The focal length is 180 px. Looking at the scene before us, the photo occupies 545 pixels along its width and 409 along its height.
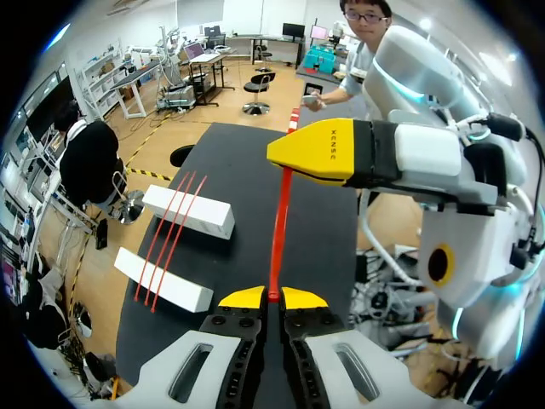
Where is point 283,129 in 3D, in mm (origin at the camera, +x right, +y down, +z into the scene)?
(78, -968, 2012)

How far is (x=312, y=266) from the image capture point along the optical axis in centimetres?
50.4

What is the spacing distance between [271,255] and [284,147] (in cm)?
44.9

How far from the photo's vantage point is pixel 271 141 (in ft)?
2.403

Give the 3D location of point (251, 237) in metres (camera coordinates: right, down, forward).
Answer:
(-0.074, 0.079, 0.529)

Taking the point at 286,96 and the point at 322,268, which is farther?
the point at 286,96

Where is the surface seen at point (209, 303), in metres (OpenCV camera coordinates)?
(-0.182, 0.250, 0.416)

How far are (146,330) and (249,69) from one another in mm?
4373

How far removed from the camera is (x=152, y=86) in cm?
267.4

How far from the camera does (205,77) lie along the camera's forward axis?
207.2cm

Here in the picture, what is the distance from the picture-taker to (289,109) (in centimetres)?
225.6

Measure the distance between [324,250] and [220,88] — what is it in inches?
121.83

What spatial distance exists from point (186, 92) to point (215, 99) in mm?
522

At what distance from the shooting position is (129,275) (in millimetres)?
324

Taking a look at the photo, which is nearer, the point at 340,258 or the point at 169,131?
the point at 340,258

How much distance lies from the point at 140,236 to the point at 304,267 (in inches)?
57.46

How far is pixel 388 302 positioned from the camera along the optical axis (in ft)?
3.007

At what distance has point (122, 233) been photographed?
121.1 cm

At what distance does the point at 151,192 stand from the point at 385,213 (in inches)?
72.09

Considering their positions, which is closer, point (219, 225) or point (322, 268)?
point (219, 225)

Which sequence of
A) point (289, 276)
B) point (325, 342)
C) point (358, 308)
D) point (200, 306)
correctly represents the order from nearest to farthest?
point (325, 342), point (200, 306), point (289, 276), point (358, 308)

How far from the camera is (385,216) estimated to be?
5.044 feet

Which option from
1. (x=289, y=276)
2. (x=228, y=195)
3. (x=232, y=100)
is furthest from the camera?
(x=232, y=100)
